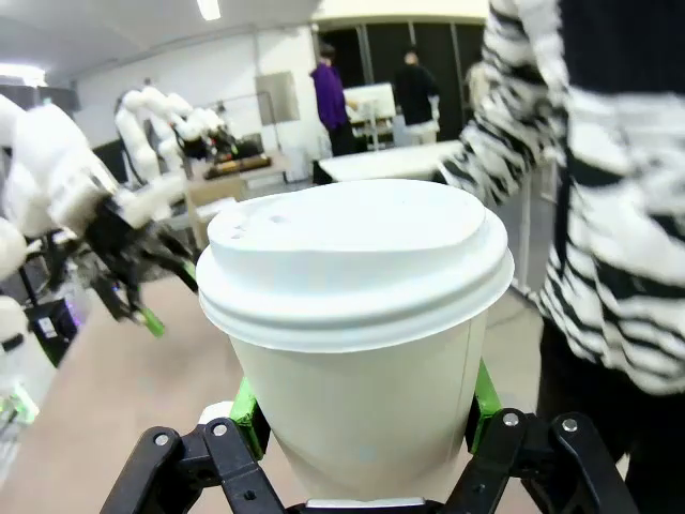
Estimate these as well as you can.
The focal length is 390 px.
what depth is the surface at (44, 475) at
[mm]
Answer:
329 mm
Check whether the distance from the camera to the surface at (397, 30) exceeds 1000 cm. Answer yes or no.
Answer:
no
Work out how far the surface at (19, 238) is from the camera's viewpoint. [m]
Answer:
0.630 m
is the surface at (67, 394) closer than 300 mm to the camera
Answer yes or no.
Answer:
no
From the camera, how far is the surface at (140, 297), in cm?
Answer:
42.9 cm
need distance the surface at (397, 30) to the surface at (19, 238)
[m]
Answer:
6.760 m
